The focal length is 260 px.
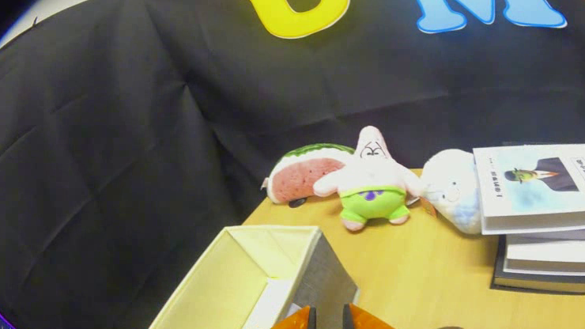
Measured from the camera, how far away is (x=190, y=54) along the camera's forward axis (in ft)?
2.926

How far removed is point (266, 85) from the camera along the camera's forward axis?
0.786 meters

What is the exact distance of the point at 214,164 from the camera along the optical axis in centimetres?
113.8

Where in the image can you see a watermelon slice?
[307, 172]

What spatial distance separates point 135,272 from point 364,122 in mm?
980

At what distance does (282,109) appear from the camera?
31.81 inches

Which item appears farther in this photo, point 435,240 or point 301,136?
point 301,136

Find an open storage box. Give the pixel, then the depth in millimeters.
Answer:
(247,289), 418 millimeters

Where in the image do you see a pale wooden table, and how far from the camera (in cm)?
(448, 297), 27.3 cm

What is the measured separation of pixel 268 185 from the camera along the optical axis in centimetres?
72.7

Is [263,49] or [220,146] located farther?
[220,146]

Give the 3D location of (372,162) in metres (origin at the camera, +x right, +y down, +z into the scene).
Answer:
(0.161, -0.007, 0.507)

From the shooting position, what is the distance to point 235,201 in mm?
1198

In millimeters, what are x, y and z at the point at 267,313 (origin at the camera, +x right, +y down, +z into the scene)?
(-55, 300, 390)

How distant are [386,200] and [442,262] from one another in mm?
166

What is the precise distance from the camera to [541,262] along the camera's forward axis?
0.596 feet

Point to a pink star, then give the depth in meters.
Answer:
[371, 183], 0.462 meters

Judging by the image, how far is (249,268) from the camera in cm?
43.6

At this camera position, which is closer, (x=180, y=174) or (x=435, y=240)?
(x=435, y=240)

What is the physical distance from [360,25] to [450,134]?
370 mm

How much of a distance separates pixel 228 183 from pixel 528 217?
1136 mm
